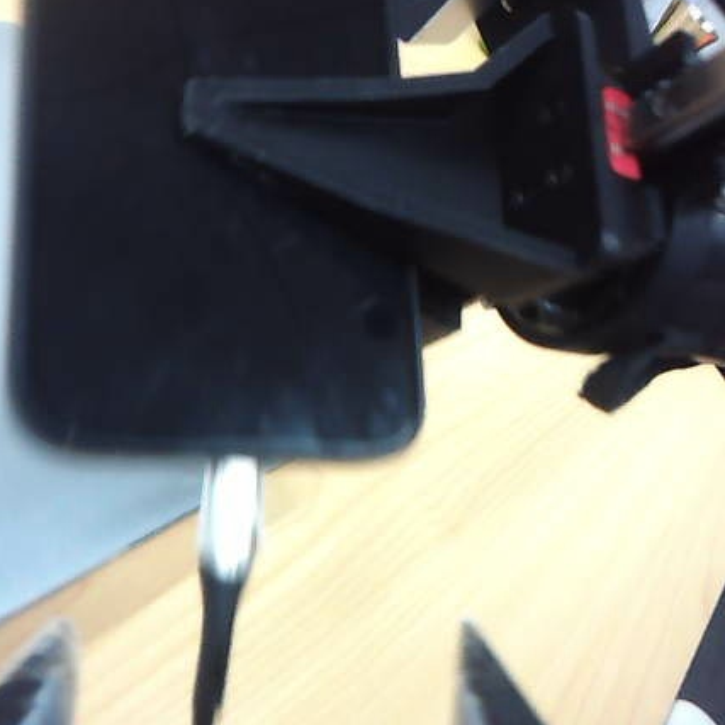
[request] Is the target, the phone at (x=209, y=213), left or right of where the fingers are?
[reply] Left.
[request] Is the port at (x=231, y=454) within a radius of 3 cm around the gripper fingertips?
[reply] No.
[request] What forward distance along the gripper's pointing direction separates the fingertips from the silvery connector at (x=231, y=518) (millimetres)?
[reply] 39 mm.
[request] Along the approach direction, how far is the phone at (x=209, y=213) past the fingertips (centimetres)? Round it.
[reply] 7 cm.
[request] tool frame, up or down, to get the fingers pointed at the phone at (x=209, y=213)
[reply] Up.
